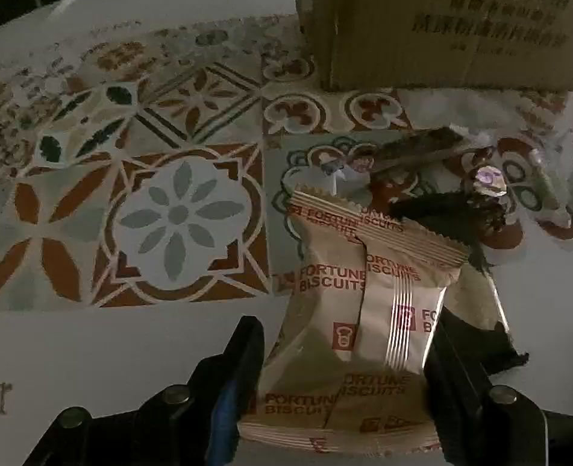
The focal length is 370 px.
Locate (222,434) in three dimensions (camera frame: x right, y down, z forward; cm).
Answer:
(-1.5, 4.3, 7.1)

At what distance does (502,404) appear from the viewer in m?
0.06

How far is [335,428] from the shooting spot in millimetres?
86

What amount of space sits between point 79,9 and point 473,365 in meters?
0.61

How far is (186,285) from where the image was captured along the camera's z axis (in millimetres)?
160

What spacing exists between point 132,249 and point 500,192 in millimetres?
185

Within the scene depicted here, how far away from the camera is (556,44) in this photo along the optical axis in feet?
0.65

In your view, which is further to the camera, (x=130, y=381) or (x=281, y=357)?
(x=130, y=381)

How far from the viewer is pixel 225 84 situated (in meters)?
0.25

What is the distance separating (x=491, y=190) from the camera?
0.531ft

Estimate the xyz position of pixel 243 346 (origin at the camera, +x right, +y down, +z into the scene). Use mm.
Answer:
(-12, 29, 93)

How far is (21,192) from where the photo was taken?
203 millimetres

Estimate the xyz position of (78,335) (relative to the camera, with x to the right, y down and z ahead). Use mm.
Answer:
(-98, 46, 148)

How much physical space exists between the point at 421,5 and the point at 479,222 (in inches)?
5.18

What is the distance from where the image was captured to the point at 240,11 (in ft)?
1.08

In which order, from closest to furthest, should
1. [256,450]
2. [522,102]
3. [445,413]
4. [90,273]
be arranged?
1. [445,413]
2. [256,450]
3. [90,273]
4. [522,102]

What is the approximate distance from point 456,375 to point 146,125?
0.23 meters

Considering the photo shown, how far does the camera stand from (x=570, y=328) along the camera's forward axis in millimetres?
132

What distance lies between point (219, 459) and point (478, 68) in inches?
10.64

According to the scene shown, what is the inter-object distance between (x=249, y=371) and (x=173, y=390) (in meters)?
0.02

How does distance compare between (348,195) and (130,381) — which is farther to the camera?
(348,195)

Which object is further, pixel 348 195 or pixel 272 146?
pixel 272 146

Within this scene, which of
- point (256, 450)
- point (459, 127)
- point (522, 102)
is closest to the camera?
point (256, 450)
